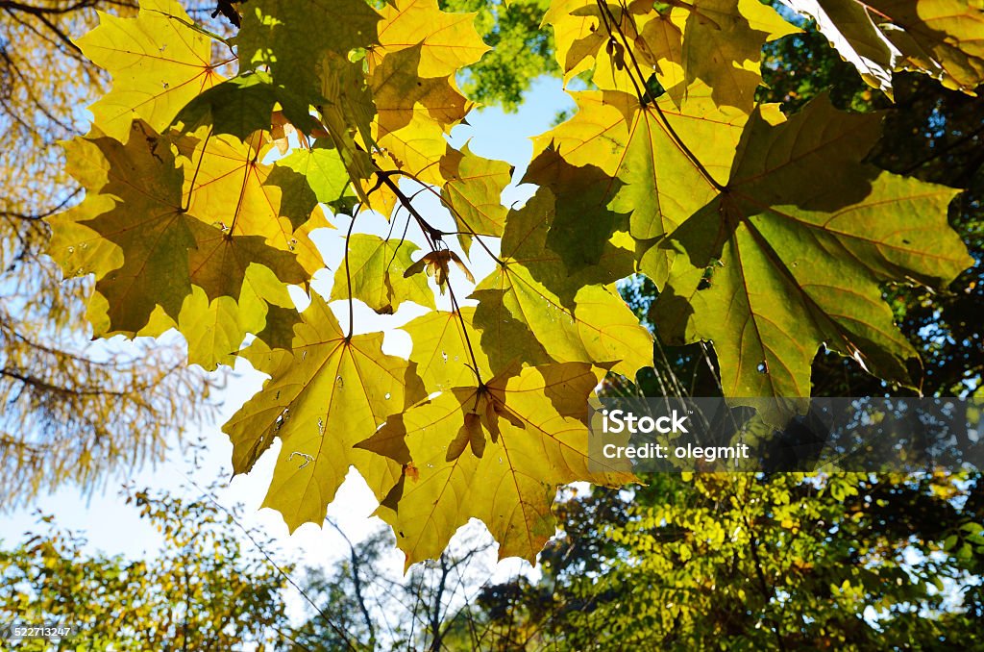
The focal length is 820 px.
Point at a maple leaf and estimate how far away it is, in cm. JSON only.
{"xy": [805, 256], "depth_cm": 42.3}
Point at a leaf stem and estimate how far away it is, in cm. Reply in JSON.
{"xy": [350, 278], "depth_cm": 53.3}
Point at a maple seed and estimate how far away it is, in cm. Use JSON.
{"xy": [438, 267], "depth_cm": 48.9}
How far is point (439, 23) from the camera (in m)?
0.51
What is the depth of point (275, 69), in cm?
39.3
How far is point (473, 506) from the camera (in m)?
0.50
